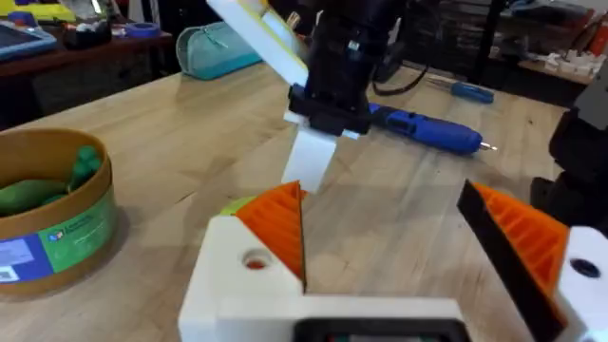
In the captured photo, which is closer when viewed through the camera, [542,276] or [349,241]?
[542,276]

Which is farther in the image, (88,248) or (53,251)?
(88,248)

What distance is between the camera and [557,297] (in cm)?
10.2

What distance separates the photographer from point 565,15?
61.95 inches

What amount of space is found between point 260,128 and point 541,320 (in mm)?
513

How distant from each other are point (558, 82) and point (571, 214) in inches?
57.35

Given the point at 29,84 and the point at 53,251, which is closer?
the point at 53,251

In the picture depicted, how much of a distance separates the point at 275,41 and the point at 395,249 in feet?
0.842

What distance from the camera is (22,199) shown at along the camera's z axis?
31.8cm

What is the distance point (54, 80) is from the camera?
2409mm

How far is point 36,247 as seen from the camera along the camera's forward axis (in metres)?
0.263

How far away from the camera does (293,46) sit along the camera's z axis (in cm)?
29.0

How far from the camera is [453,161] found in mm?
557

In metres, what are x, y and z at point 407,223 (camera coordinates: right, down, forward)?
(0.130, 0.060, 0.423)

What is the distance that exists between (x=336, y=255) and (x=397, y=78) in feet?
2.029

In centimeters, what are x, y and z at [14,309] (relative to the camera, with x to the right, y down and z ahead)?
(-23.9, 11.2, 28.8)

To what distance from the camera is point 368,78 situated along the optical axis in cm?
27.3
